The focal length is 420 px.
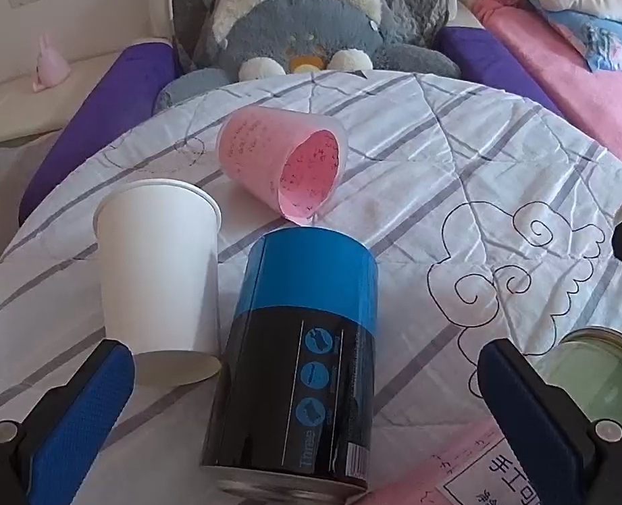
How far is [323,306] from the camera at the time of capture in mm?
157

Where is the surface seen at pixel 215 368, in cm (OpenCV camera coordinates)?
(-4.4, 5.5, 18.8)

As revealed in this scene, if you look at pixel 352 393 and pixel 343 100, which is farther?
pixel 343 100

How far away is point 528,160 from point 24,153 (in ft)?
3.274

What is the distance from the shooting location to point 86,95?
0.910 meters

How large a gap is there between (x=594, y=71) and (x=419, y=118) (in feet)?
2.246

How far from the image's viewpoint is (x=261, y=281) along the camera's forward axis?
17.1 cm

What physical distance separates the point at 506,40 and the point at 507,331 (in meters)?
0.870

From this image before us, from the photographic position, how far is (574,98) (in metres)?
0.620

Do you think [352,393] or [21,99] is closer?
[352,393]

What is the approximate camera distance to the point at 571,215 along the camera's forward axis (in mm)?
251

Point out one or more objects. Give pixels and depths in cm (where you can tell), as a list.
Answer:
- pink cup (288, 164): 24.5 cm
- striped quilt (447, 156): 29.8 cm
- blue-and-black can (298, 360): 14.4 cm
- glass jar (608, 380)
- grey plush toy (298, 28): 73.8 cm

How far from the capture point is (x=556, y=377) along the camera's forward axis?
13.4cm

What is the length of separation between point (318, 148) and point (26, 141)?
0.982 metres

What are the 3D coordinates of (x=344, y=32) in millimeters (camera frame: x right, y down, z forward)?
(68, -438, 747)

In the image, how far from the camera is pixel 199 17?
82.4cm

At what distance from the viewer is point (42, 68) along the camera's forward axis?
0.931 meters

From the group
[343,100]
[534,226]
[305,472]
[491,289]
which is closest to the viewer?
[305,472]
